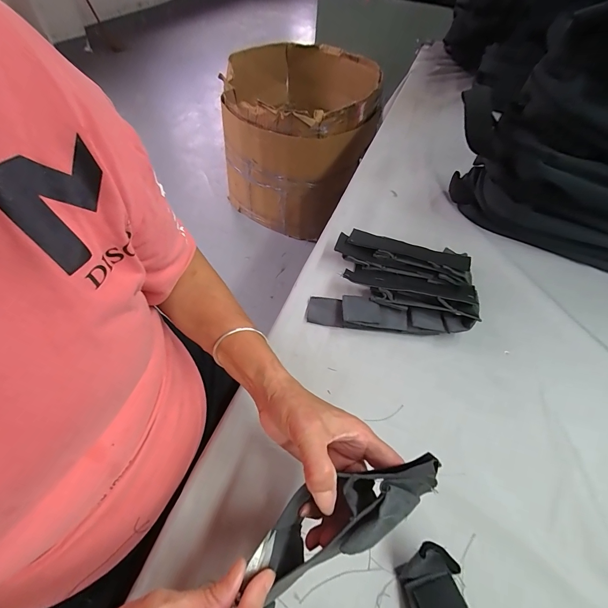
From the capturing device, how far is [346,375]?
41.0 cm

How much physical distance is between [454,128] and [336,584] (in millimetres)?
896

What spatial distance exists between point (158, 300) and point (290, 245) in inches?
54.65

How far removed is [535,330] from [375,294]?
0.816ft

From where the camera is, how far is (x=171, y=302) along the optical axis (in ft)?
1.14

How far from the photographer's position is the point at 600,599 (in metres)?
0.29

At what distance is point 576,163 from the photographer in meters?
0.46

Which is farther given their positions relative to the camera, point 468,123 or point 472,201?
point 472,201

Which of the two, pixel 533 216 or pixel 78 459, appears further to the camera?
pixel 533 216

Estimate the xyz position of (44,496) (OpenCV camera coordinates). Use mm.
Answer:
(-175, 130, 213)

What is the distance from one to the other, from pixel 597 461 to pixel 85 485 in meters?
0.52

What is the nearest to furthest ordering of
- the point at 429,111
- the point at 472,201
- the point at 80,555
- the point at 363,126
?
the point at 80,555, the point at 472,201, the point at 429,111, the point at 363,126

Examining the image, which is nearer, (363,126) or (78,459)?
(78,459)

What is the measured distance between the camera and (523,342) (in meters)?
0.46

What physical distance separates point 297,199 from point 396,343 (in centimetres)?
125.5

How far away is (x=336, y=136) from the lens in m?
1.33

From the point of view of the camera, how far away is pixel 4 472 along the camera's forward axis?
0.18m

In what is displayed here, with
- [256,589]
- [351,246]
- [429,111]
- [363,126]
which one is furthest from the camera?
[363,126]

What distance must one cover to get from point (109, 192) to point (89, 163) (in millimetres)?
17

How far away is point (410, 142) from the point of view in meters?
0.82

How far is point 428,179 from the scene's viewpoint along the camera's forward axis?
717 millimetres

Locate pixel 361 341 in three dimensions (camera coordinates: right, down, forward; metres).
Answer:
(0.080, 0.053, 0.441)

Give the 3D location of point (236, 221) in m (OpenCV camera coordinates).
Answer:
(-0.399, -0.487, 1.859)
